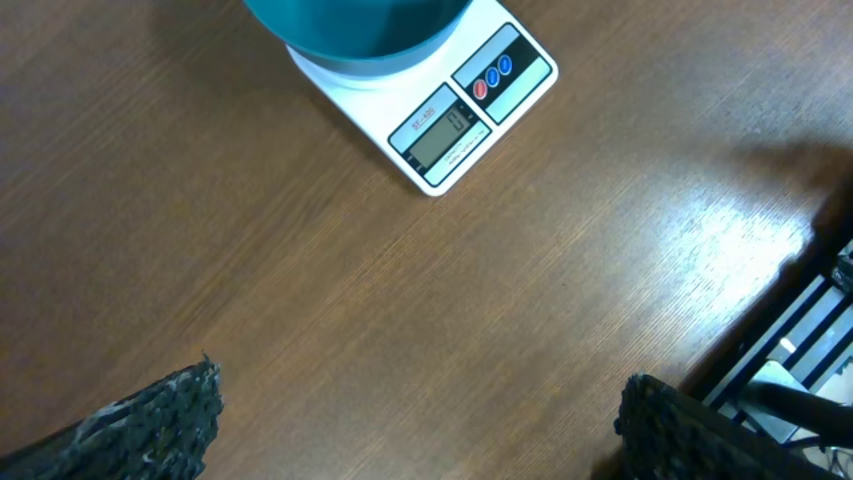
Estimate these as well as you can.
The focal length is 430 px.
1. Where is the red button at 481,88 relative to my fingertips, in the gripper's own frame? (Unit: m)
Right 0.044m, up 0.028m and forward 0.298m.
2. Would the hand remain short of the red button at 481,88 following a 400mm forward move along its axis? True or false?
False.
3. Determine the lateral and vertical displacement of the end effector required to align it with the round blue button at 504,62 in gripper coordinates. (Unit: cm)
Right 6.3cm and up 4.8cm.
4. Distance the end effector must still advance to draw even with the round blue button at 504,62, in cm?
30.9cm.
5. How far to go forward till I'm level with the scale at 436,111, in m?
0.287m.
